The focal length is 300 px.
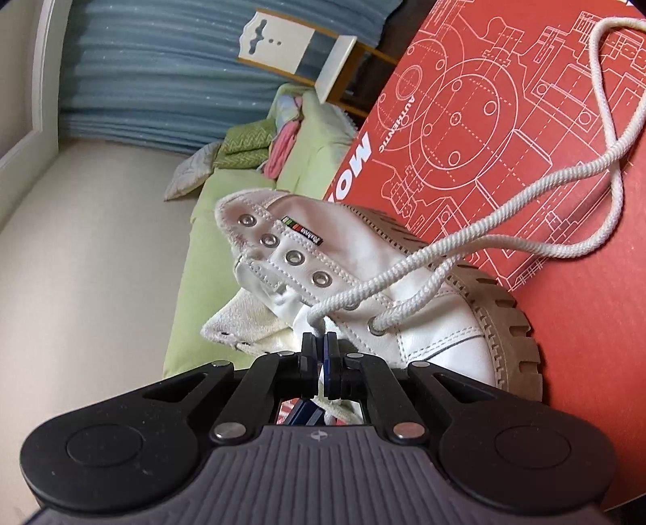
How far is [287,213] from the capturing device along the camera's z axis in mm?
166

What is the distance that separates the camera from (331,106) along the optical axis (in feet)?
5.436

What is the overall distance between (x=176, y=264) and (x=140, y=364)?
0.650m

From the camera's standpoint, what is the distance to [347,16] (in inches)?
60.58

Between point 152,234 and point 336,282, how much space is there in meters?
1.890

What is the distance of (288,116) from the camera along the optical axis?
64.41 inches

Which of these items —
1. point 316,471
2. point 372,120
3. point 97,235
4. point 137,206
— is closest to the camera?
point 316,471

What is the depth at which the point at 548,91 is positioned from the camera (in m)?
0.112

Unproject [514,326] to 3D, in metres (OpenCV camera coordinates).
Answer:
(0.090, 0.024, 0.118)

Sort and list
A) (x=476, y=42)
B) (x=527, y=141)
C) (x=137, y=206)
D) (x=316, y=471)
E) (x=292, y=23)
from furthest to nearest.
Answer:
(x=137, y=206)
(x=292, y=23)
(x=476, y=42)
(x=527, y=141)
(x=316, y=471)

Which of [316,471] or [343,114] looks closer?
[316,471]

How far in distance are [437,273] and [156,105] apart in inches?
101.60

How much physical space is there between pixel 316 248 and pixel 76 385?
4.890 feet

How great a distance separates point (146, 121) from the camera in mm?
1897

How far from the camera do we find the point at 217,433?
0.162 feet

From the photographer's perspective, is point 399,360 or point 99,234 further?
point 99,234

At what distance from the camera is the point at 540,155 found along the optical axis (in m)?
0.125

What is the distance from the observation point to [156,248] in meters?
1.630

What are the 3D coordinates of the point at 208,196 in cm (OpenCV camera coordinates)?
(-64.4, -44.8, 160.0)

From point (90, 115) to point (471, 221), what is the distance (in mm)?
2850

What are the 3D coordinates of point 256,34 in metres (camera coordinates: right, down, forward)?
(-0.374, -1.394, 1.308)

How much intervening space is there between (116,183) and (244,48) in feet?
4.316
